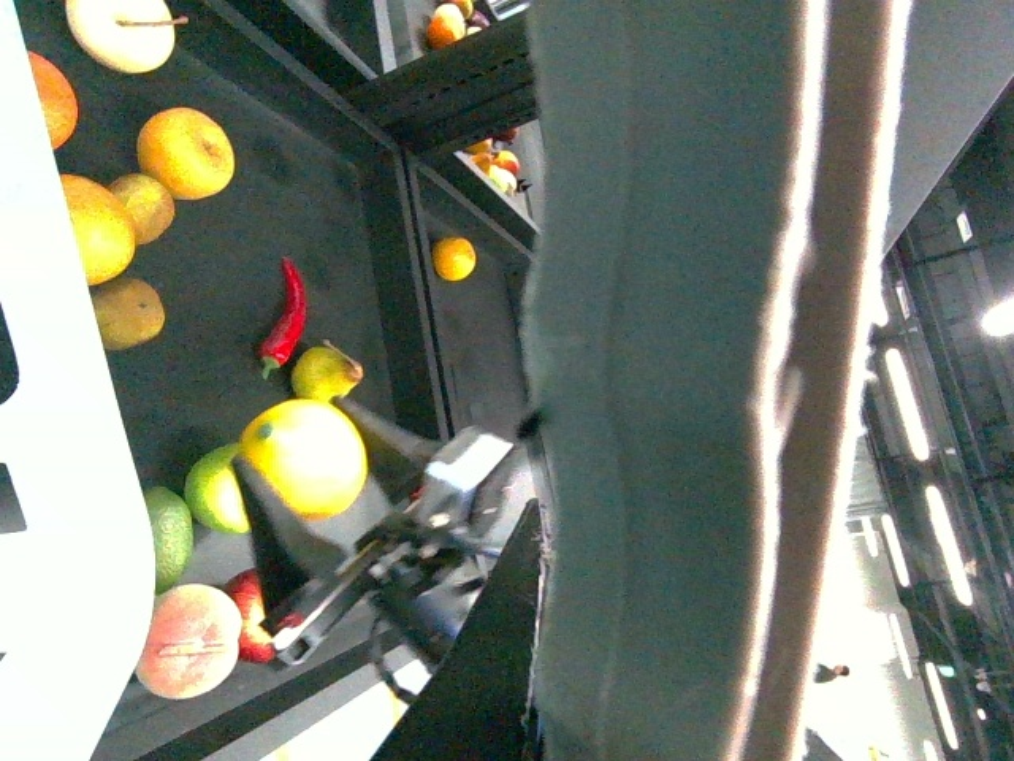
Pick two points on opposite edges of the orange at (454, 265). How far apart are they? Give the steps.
True span ≈ 7.4 cm
Opposite edges: (454, 238), (454, 281)
Span in pixels = 281 − 238 = 43 px
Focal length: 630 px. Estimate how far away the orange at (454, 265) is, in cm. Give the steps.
Distance = focal length × true span / span in pixels = 630 × 7.4 / 43 = 108.4 cm
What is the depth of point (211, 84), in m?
0.685
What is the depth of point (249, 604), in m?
0.509
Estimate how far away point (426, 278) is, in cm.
91.7
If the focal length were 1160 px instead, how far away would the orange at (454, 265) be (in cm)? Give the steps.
Distance = focal length × true span / span in pixels = 1160 × 7.4 / 43 = 199.6 cm
